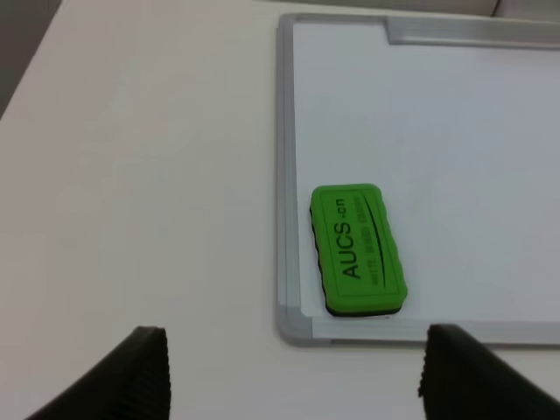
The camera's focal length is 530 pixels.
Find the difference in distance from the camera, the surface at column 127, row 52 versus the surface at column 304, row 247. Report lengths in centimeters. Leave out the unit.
11.3
